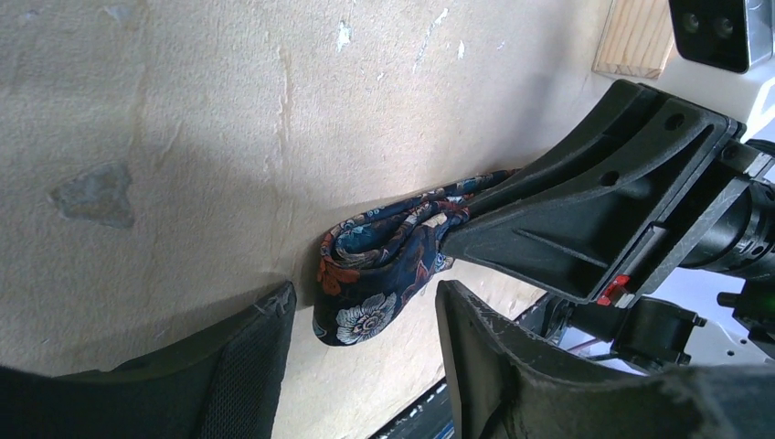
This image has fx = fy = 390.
tool tip to the fabric @ (380,256): 13 mm.
